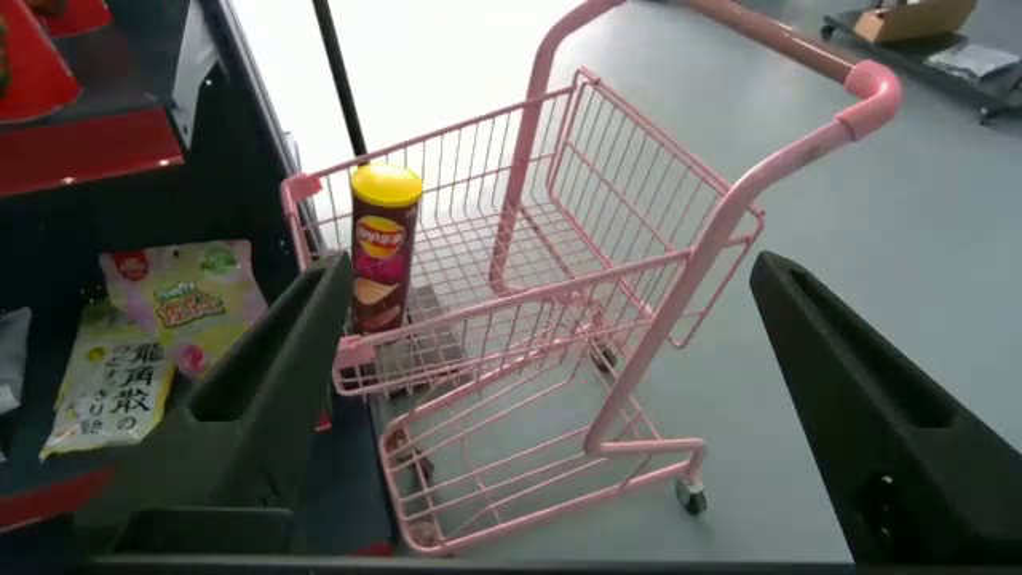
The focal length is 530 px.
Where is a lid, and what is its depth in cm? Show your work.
Location: (385, 184)
Edge pixels: (352, 186), (422, 186)
Span in pixels = 422 - 352 = 70 px
Actual span: about 6.6 cm
Depth = focal length * actual span / span in pixels = 530 * 6.6 / 70 = 50.0 cm
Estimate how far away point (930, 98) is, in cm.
226.3
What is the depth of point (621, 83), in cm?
242.0
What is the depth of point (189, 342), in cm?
64.9
